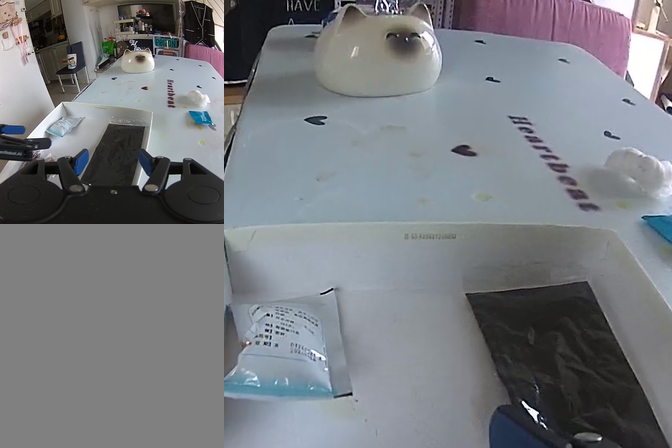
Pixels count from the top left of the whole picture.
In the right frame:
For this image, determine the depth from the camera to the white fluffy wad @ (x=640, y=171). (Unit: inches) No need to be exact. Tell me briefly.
About 20 inches from the camera.
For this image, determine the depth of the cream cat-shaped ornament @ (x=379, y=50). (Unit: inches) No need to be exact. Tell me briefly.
Depth: 23 inches.
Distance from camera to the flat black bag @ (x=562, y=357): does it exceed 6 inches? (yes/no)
Yes
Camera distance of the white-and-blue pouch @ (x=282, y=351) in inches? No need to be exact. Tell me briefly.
Close to 9 inches.
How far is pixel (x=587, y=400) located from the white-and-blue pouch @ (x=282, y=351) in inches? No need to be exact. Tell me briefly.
Best guess: 7 inches.
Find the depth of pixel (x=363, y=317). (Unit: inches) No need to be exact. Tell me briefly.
Maybe 12 inches.
